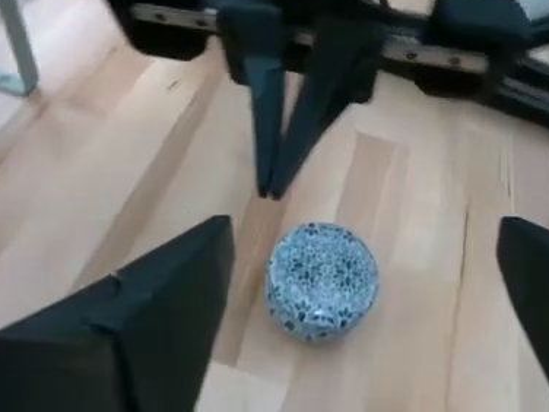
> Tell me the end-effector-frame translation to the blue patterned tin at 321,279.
It's 0.012 meters to the left, 0.099 meters down and 0.125 meters forward in the gripper's frame.
